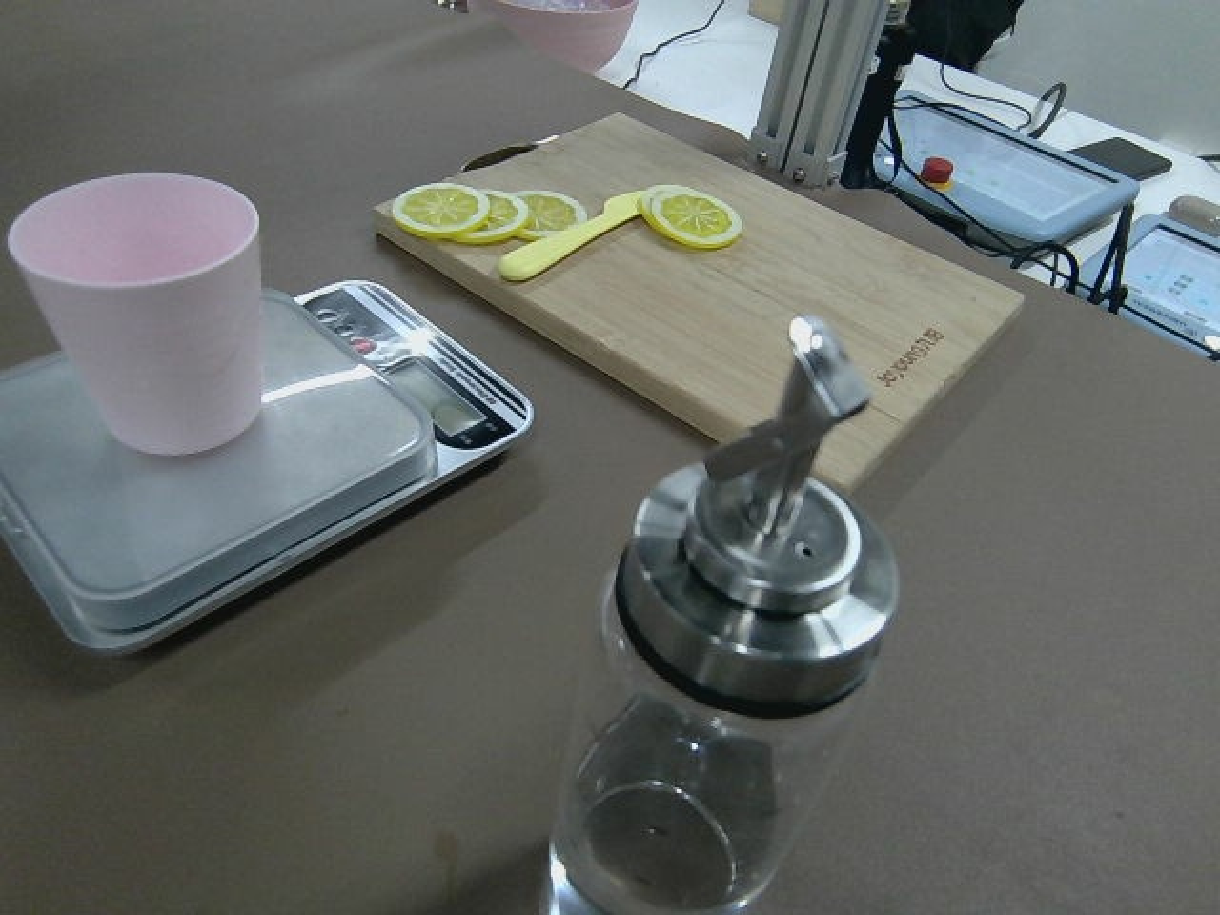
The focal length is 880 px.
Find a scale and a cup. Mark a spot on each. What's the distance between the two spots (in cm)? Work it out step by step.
Scale: pixel (134, 542), depth ≈ 30.6 cm
Cup: pixel (183, 325), depth ≈ 28.8 cm
Gap in the image plane ≈ 7.7 cm
Depth gap = 30.6 − 28.8 = 1.8 cm
Total distance = √(gap in the image plane² + depth gap²) = √(7.7² + 1.8²) = 7.9 cm
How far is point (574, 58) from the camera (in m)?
0.95
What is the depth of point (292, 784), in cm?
28.9
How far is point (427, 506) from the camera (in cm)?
38.4
